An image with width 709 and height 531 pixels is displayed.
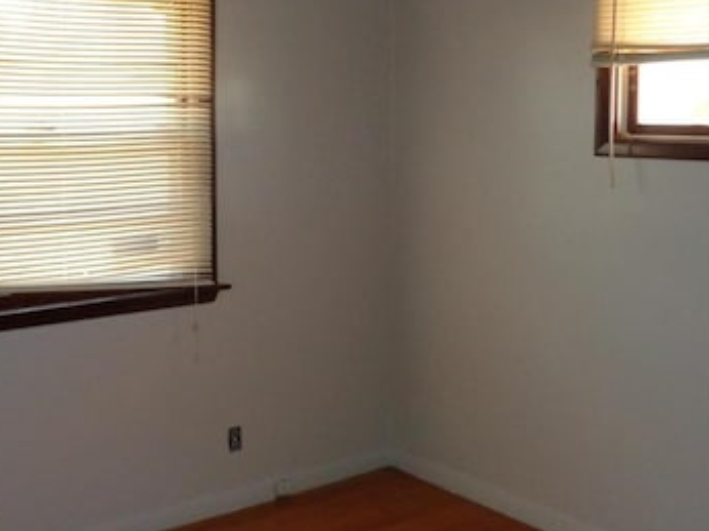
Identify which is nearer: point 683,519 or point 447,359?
point 683,519

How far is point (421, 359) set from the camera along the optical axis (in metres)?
4.18

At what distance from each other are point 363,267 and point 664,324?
1.39 metres

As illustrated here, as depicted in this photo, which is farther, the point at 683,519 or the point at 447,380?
the point at 447,380

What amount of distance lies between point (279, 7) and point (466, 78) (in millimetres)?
825

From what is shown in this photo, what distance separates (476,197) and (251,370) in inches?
45.9

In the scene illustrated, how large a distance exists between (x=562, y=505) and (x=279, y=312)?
4.36ft

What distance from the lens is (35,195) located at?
123 inches

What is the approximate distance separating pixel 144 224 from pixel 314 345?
0.98 m

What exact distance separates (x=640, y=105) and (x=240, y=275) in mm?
1654

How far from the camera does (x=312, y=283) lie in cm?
396

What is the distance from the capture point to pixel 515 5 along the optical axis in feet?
11.6

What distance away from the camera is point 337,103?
12.9 ft

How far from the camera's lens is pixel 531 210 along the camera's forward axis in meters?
3.61

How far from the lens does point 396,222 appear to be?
4.22 meters

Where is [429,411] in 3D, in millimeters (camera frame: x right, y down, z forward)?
(327, 635, 4164)

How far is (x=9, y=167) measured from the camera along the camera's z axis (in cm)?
306

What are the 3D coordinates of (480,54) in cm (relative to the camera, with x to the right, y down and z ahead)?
(51, -86, 371)

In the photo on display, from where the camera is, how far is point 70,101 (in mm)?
3157

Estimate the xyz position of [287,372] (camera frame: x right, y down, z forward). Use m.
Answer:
(-0.28, 0.44, 3.93)
